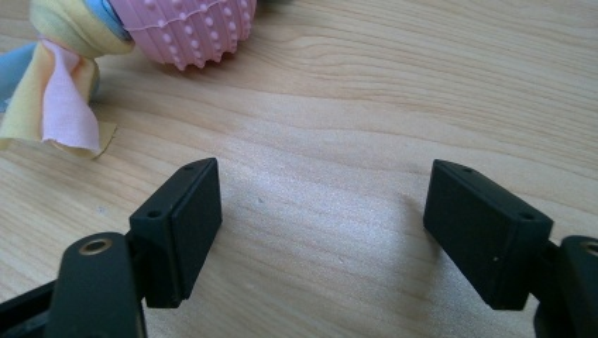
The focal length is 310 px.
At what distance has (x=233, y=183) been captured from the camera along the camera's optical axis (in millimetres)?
111

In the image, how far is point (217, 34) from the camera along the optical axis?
0.372ft

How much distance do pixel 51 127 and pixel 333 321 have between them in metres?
0.102

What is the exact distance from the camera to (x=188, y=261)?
6.9cm

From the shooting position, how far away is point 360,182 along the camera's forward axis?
0.112 meters

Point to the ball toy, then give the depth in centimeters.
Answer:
(186, 28), 10.5 centimeters

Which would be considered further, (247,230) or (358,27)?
(358,27)

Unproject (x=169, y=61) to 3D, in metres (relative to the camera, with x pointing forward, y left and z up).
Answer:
(0.118, 0.050, 0.042)

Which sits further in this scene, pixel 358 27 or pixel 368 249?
pixel 358 27

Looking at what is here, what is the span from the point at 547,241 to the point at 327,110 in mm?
85

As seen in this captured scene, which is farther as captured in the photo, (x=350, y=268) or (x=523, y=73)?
(x=523, y=73)

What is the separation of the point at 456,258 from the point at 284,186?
0.192 feet

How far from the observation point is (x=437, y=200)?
0.085m

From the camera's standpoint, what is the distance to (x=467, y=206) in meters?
0.073

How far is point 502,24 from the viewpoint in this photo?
15.3 cm

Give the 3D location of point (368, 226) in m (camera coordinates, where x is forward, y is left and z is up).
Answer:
(0.104, -0.024, -0.019)

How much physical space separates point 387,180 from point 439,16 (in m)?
0.102

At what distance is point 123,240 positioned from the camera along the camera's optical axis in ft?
0.200
